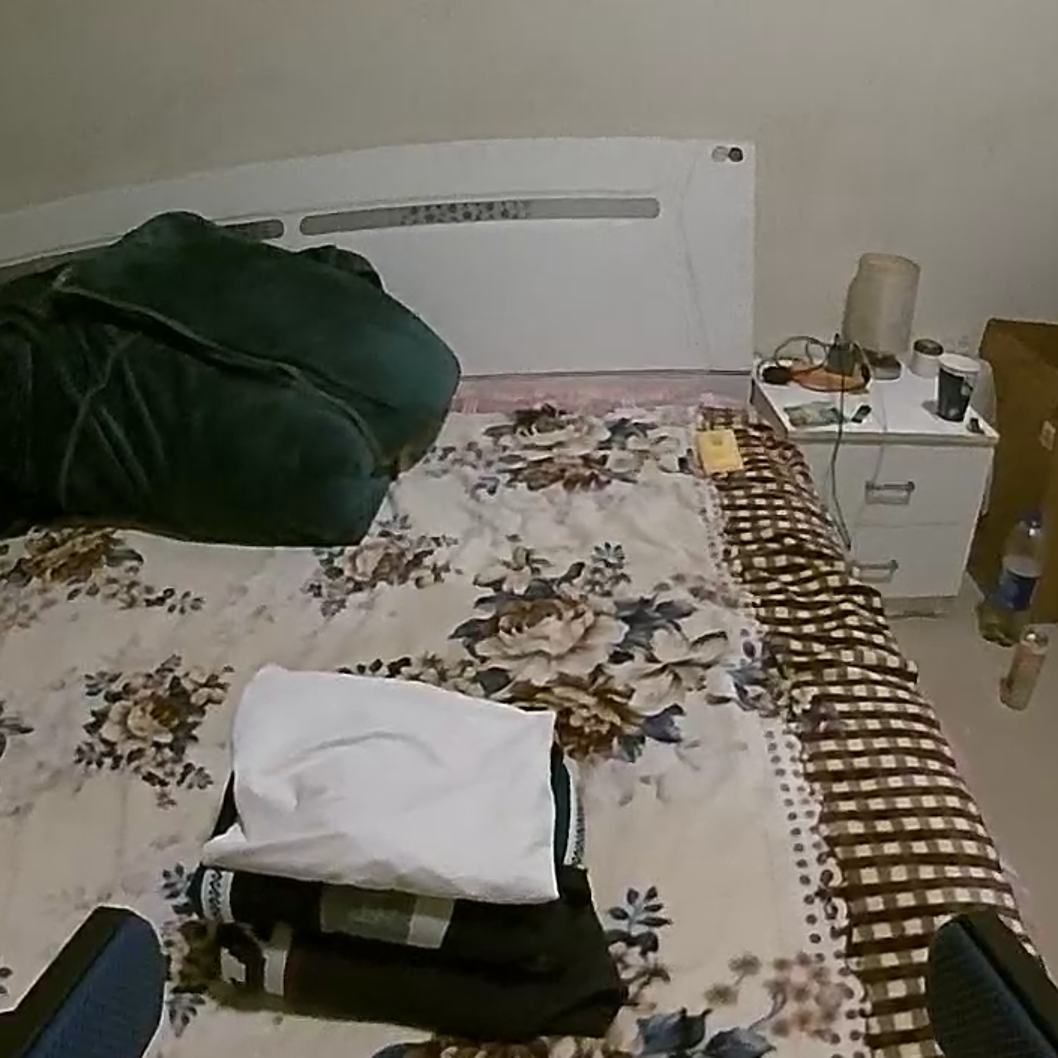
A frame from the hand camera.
Can you tell me if the white garment near (360, 781) is too wide for a gripper that opens to 0.6 metres?
Answer: no
To reach the white garment near (360, 781), does the dark green cushion near (192, 380) need to go left or right, judging by the image?
Answer: right
The white garment near (360, 781) stays put; to reach it, must the dark green cushion near (192, 380) move farther from the camera or closer to it?
Answer: closer
Compared to the dark green cushion near (192, 380), is the white garment near (360, 781) down or up on screen?
Answer: down
